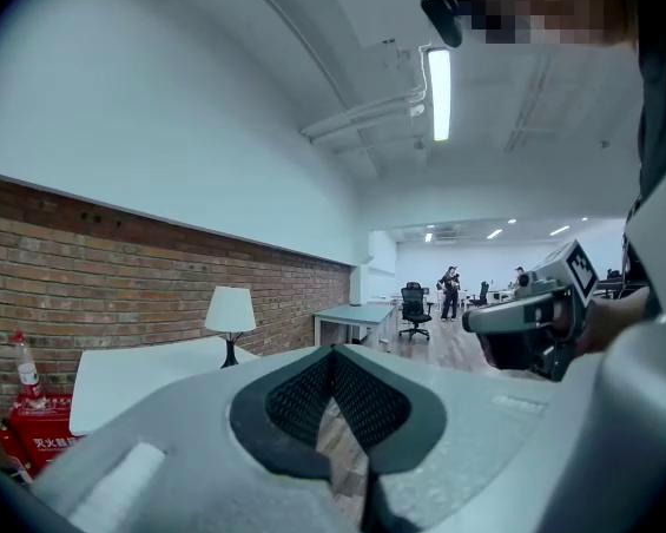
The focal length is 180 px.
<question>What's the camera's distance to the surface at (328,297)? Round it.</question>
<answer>2.5 meters.</answer>
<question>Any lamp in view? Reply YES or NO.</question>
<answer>YES.</answer>
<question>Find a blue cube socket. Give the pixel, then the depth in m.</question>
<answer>Not visible.</answer>
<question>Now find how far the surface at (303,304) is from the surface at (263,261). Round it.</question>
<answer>0.7 meters.</answer>
